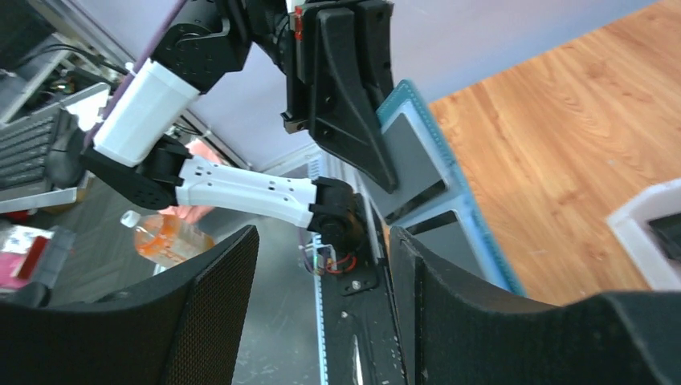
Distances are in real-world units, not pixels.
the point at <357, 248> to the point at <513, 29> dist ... 21 inches.
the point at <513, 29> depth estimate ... 26 inches.
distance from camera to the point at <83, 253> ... 113 inches.
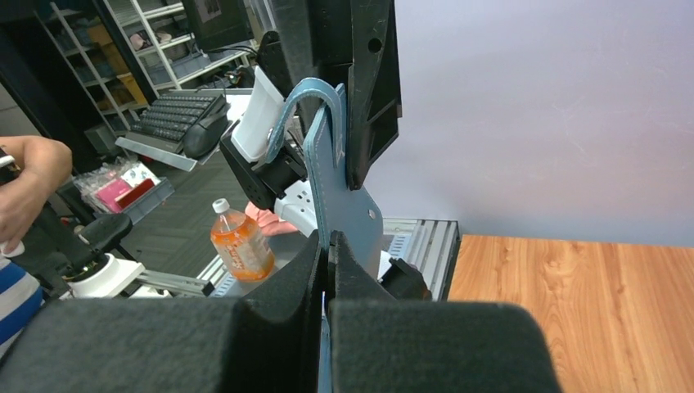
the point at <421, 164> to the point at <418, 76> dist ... 7 inches.
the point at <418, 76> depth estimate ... 25 inches.
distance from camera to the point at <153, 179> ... 137 inches.
